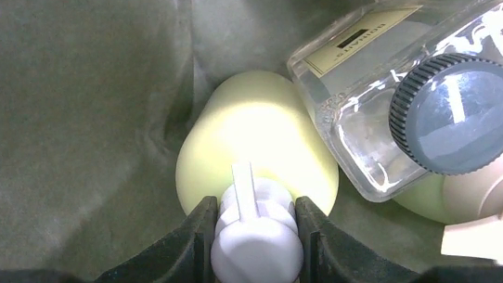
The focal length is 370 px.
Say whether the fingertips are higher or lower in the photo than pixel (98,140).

The fingertips are lower in the photo.

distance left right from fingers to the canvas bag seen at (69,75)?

59 millimeters left, more or less.

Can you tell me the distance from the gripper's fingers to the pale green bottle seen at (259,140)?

I'd put it at 28 millimeters.

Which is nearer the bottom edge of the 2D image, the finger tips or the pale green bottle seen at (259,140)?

The finger tips are closer to the bottom edge than the pale green bottle seen at (259,140).

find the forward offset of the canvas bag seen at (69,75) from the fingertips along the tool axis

Approximately 11 millimeters.

